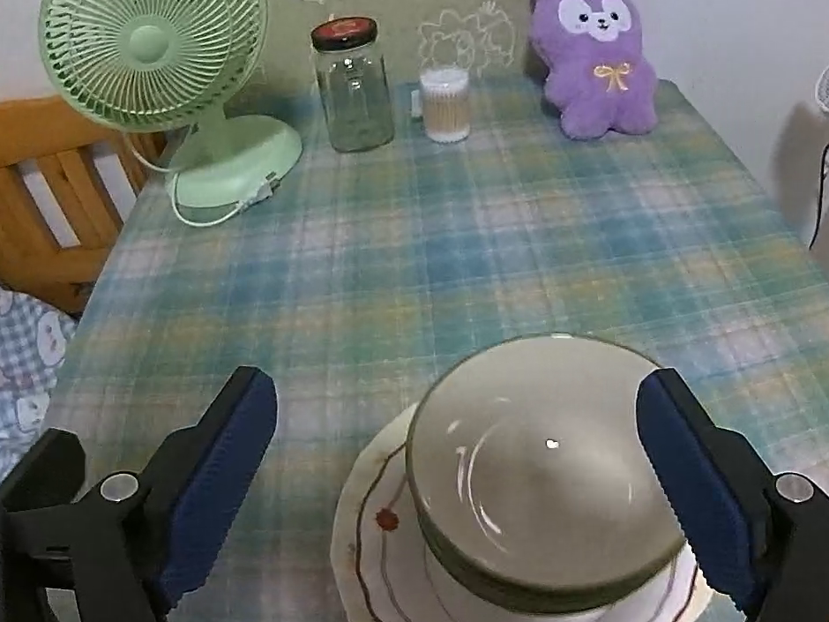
Viewed from the camera, which direction does the jar move if it trades places with the green fan: left or right?
Answer: left
From the middle of the image, which direction, right or left, should a sideways sweep go so that it reaches the border having never met the purple plush toy?
Answer: left
If I exchange the positions of the jar and the purple plush toy, which way does the jar travel in this photo, right or left?
Answer: right
Moving at the same steady speed straight from the camera, which could the gripper reach last, the purple plush toy or the green fan?
Answer: the purple plush toy
